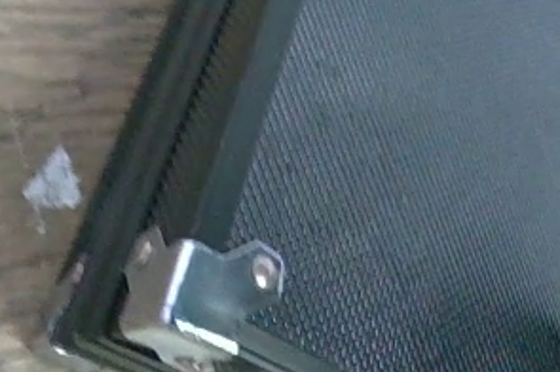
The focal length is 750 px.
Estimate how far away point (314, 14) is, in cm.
16.5
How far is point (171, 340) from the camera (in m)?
0.13
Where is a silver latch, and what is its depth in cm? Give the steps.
Pixel: (190, 298)
Edges: (128, 296), (254, 312)
Size in the image = √((254 - 128)² + (312 - 296)²) = 127 px
True size ≈ 2.3 cm
Depth = focal length · true size / size in the image = 750 · 2.3 / 127 = 13.6 cm
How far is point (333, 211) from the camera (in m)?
0.15
